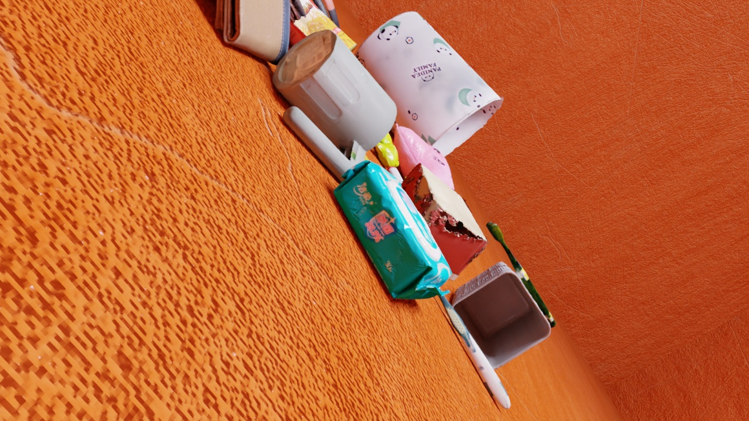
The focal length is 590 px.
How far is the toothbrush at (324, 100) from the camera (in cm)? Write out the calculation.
Edge pixels: (290, 48), (381, 138)
True size parallel to the image plane ≈ 14.6 cm
Apparent size = √((381 - 290)² + (138 - 48)²) = 128 px
Depth = focal length × true size / apparent size = 590 × 14.6 / 128 = 67.3 cm
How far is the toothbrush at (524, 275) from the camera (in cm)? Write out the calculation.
Edge pixels: (489, 222), (556, 325)
True size parallel to the image plane ≈ 15.4 cm
Apparent size = √((556 - 489)² + (325 - 222)²) = 123 px
Depth = focal length × true size / apparent size = 590 × 15.4 / 123 = 73.9 cm
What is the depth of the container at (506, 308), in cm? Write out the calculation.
Edge pixels: (476, 276), (525, 351)
True size parallel to the image plane ≈ 10.9 cm
Apparent size = √((525 - 476)² + (351 - 276)²) = 90 px
Depth = focal length × true size / apparent size = 590 × 10.9 / 90 = 71.5 cm
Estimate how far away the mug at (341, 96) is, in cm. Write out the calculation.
Edge pixels: (289, 50), (373, 147)
True size parallel to the image plane ≈ 12.7 cm
Apparent size = √((373 - 289)² + (147 - 50)²) = 128 px
Depth = focal length × true size / apparent size = 590 × 12.7 / 128 = 58.5 cm
